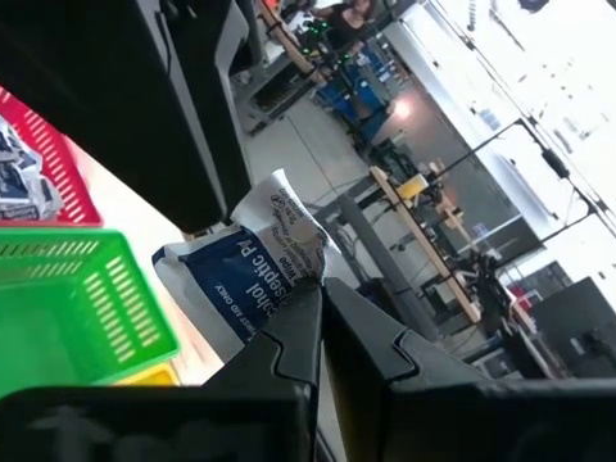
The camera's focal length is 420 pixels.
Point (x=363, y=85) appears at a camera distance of 4.39 m.
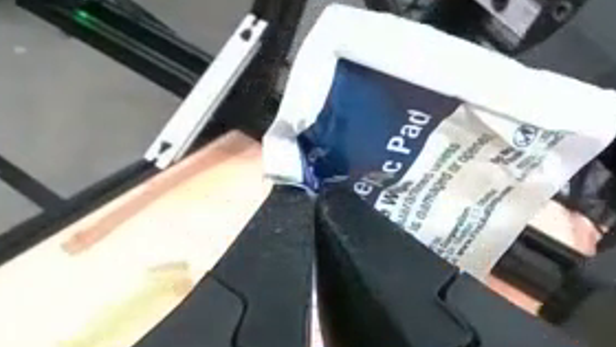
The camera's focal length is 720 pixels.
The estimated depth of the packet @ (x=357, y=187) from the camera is 0.11 m.
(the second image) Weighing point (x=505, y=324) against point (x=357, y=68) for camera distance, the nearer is point (x=505, y=324).
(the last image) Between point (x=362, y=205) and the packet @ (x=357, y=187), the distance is 0.01 m.
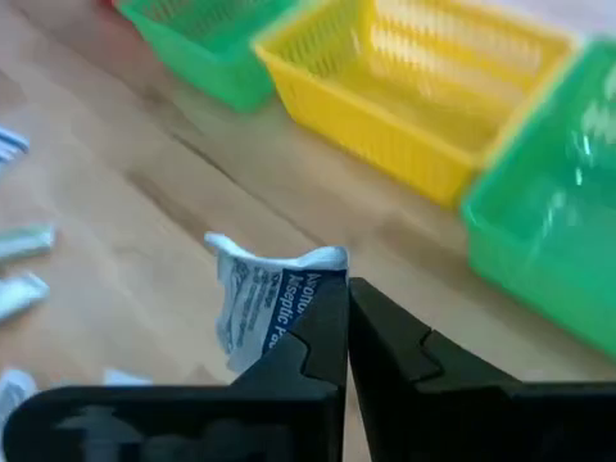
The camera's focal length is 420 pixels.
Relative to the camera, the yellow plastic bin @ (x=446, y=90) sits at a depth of 0.28 m.
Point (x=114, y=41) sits 0.36 m from the camera.
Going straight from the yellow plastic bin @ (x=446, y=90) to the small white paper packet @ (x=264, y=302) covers 0.23 m.
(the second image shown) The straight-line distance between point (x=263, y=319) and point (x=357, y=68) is 0.05 m.
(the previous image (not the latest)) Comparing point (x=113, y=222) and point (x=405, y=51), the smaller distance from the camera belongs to point (x=405, y=51).
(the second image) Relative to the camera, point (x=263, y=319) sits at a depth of 0.07 m.
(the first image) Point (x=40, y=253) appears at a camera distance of 0.28 m.
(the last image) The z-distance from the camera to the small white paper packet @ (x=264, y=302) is 0.11 m.
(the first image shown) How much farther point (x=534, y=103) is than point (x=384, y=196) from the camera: 0.48 m.
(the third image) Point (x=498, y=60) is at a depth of 0.25 m.
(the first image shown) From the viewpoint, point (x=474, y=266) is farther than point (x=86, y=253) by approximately 3.09 m.
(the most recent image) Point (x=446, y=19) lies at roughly 0.26 m from the camera.
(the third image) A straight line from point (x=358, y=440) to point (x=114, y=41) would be 0.36 m long.
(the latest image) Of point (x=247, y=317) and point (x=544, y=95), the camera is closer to point (x=247, y=317).
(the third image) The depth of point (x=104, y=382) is 0.21 m.
